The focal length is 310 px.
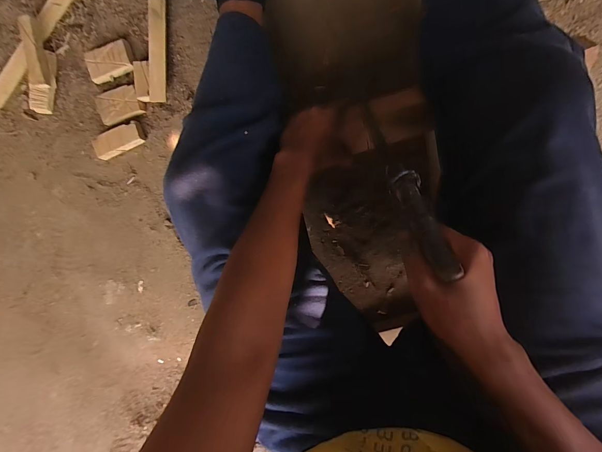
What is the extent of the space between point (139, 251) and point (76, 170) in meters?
0.227

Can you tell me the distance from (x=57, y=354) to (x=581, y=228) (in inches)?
39.78

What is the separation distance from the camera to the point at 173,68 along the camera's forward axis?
607 mm

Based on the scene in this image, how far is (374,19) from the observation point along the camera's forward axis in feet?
1.923

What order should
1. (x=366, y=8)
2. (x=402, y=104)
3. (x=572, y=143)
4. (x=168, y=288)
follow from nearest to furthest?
(x=572, y=143), (x=402, y=104), (x=366, y=8), (x=168, y=288)

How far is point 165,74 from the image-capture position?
1.969ft

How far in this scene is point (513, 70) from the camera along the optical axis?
297 mm

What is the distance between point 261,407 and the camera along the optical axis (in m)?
0.218

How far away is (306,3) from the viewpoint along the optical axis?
22.52 inches

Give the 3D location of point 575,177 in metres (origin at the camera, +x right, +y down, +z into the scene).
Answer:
(0.241, -0.042, 0.269)

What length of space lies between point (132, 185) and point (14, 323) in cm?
45.3

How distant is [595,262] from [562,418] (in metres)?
0.145

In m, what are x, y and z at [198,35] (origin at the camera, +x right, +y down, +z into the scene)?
(-0.201, -0.373, 0.605)

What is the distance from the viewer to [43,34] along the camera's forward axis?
2.041ft

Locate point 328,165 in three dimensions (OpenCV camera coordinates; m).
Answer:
(0.038, -0.082, 0.420)

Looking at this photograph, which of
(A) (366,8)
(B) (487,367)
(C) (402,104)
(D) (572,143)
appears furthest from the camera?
(A) (366,8)

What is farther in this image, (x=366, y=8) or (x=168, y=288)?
(x=168, y=288)

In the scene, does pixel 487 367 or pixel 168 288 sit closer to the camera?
pixel 487 367

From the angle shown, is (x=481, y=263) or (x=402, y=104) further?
(x=402, y=104)

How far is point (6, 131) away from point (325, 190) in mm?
704

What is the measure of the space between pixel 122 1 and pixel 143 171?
326 mm

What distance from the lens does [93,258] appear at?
68.0cm

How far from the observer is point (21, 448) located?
0.762 m
